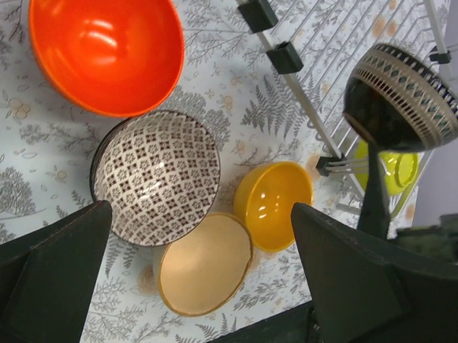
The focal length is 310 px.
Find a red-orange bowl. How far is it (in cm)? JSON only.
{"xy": [107, 38], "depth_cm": 25.7}
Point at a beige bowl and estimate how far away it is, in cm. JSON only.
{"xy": [199, 271], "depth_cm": 36.5}
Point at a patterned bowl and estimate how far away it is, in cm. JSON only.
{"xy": [156, 166], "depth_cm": 30.6}
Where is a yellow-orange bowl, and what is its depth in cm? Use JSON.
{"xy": [269, 189], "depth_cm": 39.8}
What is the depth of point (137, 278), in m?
0.35
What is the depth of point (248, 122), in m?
0.39
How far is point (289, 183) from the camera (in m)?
0.40
